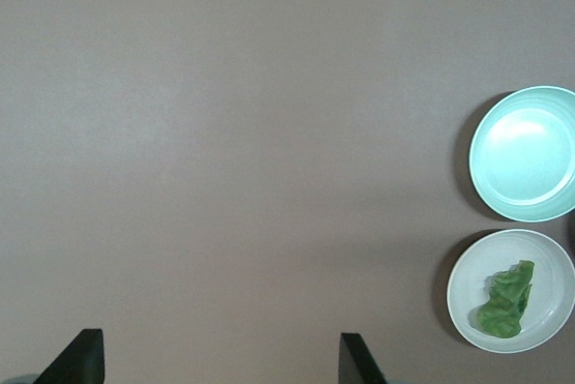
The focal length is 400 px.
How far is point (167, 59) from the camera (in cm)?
59.0
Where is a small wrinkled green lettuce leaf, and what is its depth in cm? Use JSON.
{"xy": [500, 315], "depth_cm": 60.2}
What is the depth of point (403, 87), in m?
0.59
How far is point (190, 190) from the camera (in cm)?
61.6
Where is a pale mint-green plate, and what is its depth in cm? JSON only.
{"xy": [523, 142], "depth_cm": 59.4}
